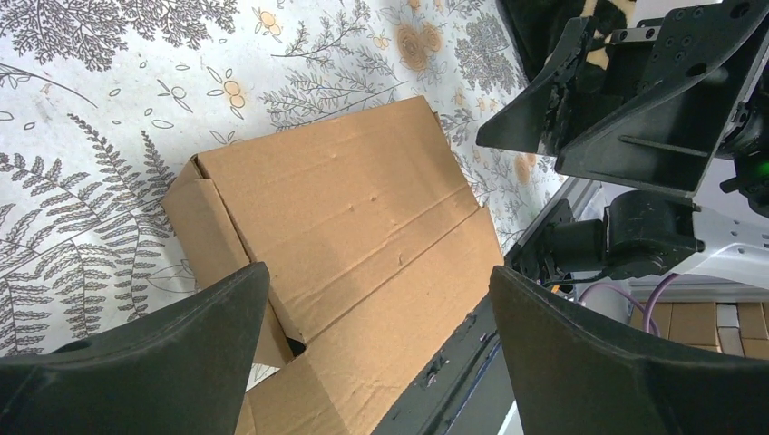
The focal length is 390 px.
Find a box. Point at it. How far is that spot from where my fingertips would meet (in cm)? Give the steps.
Where the fingertips would meet: pixel (380, 271), depth ~ 14.9 cm
Box: pixel (335, 199), depth ~ 19.9 cm
Forward = object depth - fingertip depth = 19.9 - 14.9 = 5.0 cm
Right of the fingertips ~ -2.4 cm
Down from the fingertips ~ -3.0 cm
Straight-line distance = sqrt(forward**2 + right**2 + down**2) = sqrt(5.0**2 + (-2.4)**2 + (-3.0)**2) = 6.3 cm
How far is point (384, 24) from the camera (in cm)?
34.1
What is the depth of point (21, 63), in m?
0.16
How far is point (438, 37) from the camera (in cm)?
40.1
